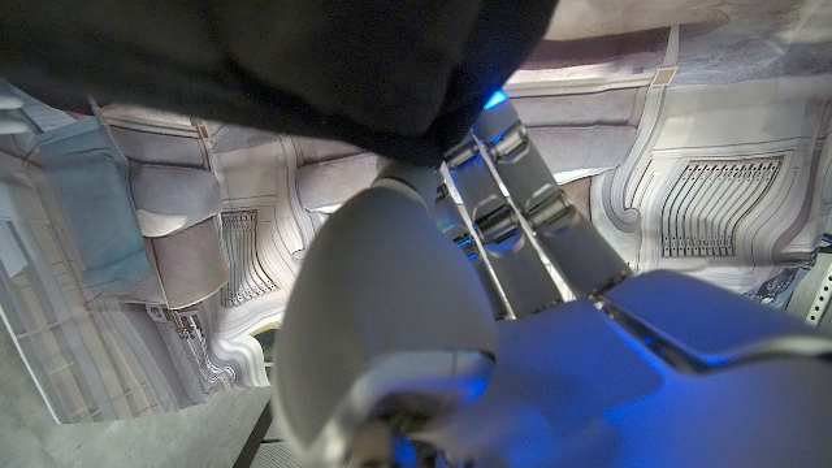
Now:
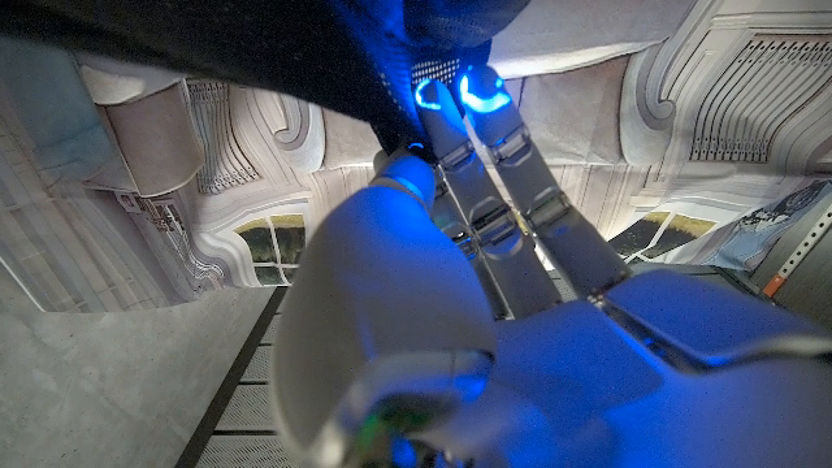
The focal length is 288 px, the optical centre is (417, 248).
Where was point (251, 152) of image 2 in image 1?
[271, 269]
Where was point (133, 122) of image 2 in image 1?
[172, 249]
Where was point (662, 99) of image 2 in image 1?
[626, 207]
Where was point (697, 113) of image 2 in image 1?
[660, 217]
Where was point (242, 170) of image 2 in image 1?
[261, 284]
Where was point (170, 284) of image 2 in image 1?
[183, 387]
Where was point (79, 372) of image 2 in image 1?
out of view
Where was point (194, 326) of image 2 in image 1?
[198, 426]
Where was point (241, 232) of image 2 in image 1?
[255, 334]
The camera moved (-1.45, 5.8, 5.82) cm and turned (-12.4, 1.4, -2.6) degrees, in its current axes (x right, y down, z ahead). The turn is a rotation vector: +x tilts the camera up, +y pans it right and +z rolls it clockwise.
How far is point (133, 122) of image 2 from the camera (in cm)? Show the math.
Same point in image 1: (172, 249)
Lens distortion: small, but non-square pixels can throw off triangulation
Depth: about 52.3 cm
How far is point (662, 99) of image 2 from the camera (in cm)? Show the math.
Same point in image 1: (626, 207)
Lens distortion: small, but non-square pixels can throw off triangulation
Depth: about 49.1 cm
